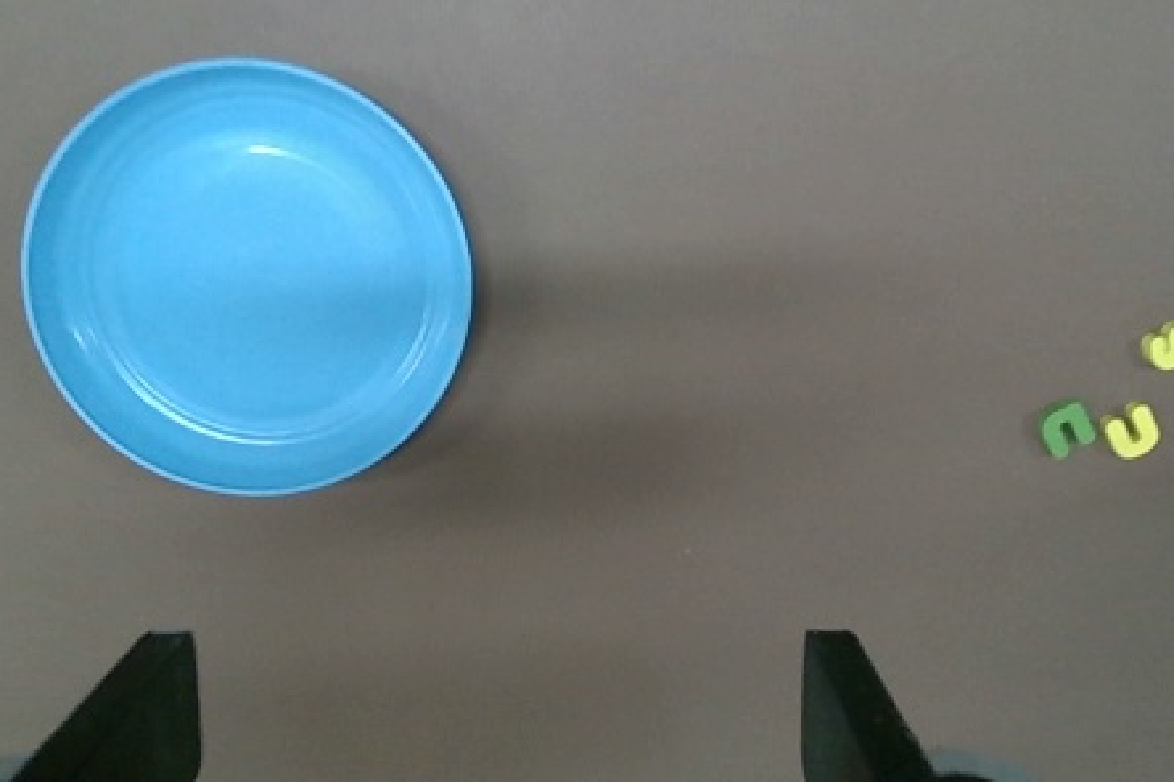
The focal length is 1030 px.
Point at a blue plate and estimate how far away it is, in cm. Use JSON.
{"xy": [247, 265], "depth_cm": 47.1}
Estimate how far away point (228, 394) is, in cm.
47.9
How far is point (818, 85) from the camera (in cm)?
47.4
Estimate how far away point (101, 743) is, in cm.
11.8
